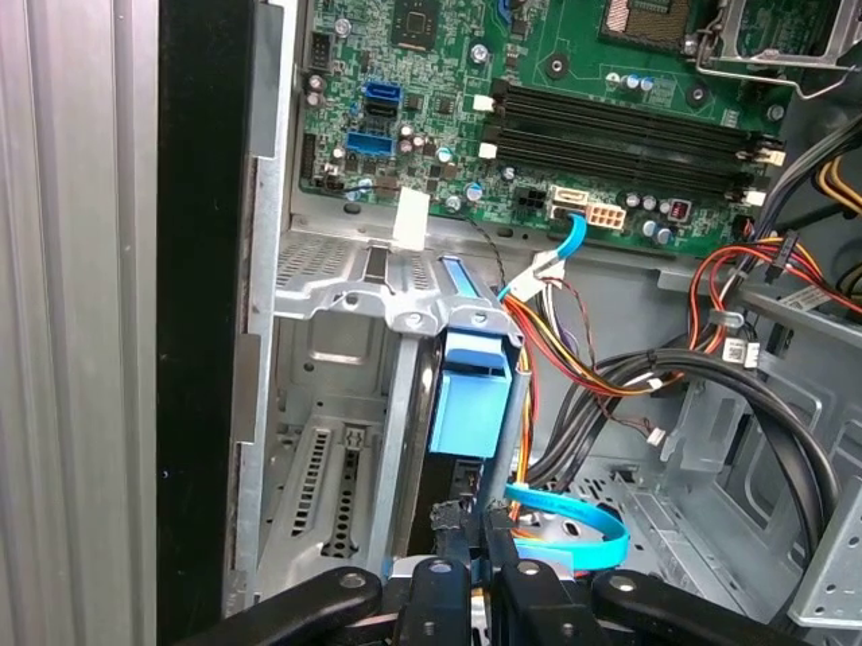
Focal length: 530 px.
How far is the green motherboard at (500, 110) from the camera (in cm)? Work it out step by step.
Actual span: about 24.1 cm
Endpoints: (308, 94), (775, 134)
Span in pixels = sqrt((775 - 308)^2 + (134 - 94)^2) = 469 px
Depth = focal length * actual span / span in pixels = 530 * 24.1 / 469 = 27.2 cm
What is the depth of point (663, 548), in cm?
27.9
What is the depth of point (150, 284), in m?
0.300
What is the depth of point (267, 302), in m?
0.137
